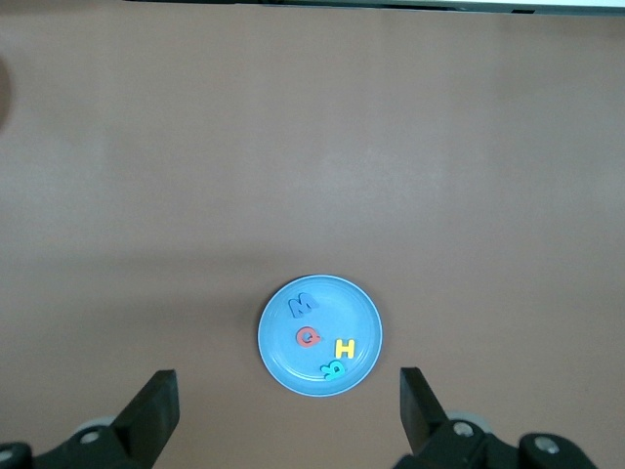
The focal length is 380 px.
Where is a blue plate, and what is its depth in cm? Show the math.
Pixel: (319, 327)
Edge pixels: (258, 335), (382, 335)
Size in pixels = 382 − 258 = 124 px
Real size ≈ 19.7 cm
Distance = focal length × real size ÷ size in pixels = 380 × 19.7 ÷ 124 = 60.4 cm
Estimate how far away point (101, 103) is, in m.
0.586
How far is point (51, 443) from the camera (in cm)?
61.1
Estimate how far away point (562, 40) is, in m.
0.612
